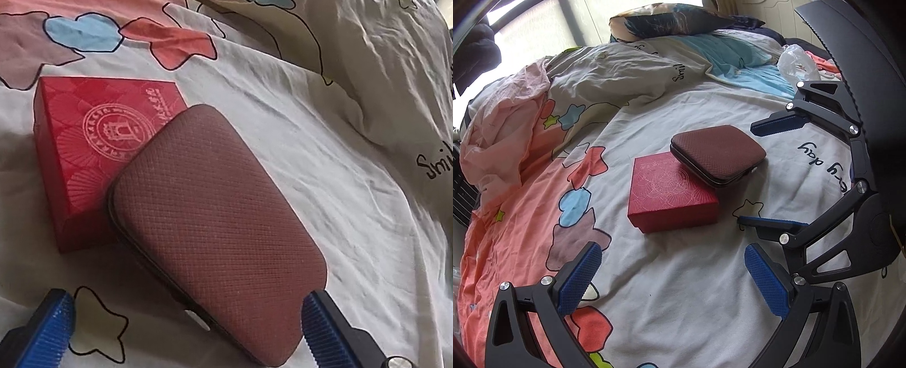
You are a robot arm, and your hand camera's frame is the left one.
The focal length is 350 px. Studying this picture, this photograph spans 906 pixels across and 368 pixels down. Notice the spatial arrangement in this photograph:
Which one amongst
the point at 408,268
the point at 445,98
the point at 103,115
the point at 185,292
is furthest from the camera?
the point at 445,98

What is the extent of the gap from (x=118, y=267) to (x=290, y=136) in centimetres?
16.9

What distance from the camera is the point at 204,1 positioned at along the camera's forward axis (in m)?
0.349

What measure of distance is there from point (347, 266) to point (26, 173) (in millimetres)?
183

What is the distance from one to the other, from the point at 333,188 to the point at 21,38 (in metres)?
0.239

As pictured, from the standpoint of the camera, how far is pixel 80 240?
117 mm

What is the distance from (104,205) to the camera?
10.0 centimetres

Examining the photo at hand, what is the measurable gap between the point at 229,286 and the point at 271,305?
0.025 meters

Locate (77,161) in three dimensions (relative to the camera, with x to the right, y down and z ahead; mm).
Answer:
(-51, -8, 111)

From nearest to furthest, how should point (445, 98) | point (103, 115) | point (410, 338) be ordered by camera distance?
point (103, 115) < point (410, 338) < point (445, 98)

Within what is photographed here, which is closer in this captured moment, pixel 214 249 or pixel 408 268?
pixel 214 249

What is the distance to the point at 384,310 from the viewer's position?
0.630ft

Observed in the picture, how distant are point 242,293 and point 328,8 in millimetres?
307

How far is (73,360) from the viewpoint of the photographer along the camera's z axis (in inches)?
3.87

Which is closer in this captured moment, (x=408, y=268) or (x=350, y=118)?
(x=408, y=268)

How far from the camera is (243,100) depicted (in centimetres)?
25.4

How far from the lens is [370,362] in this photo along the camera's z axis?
74 millimetres

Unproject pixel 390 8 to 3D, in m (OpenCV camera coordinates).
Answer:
(0.186, -0.195, 0.319)

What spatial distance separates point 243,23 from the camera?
1.140 ft

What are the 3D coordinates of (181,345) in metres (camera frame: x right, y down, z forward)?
(-0.017, 0.062, 0.122)

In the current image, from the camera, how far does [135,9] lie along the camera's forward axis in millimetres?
270

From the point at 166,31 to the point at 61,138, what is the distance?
0.562 ft

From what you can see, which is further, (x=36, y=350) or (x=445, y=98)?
(x=445, y=98)
